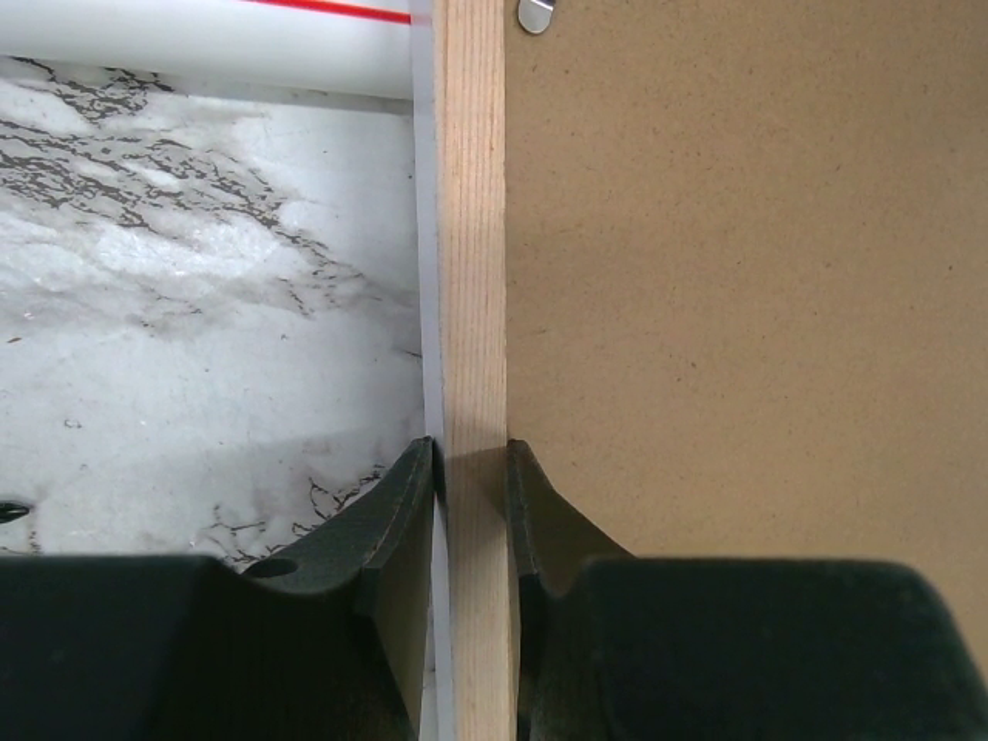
fingertips to the brown backing board at (749,178):
4.0 in
